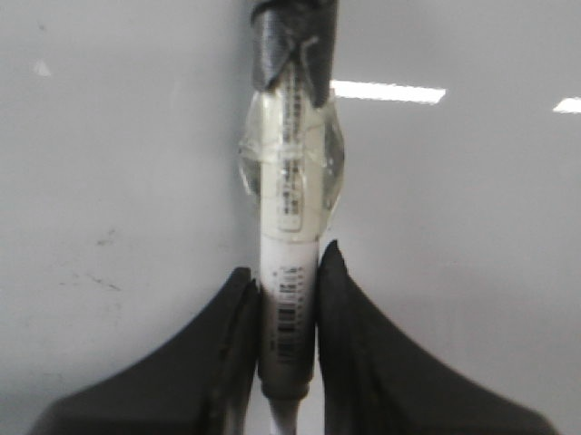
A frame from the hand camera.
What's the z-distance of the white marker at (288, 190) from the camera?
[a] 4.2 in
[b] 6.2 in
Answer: [a]
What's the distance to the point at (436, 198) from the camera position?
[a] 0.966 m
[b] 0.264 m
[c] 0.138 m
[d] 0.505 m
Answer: [c]
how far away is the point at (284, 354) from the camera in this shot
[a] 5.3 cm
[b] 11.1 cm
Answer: [b]
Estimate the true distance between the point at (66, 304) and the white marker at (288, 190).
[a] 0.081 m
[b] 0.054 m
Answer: [a]
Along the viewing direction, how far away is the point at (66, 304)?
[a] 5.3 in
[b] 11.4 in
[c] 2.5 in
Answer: [a]
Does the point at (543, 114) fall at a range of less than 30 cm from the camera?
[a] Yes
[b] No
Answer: [a]
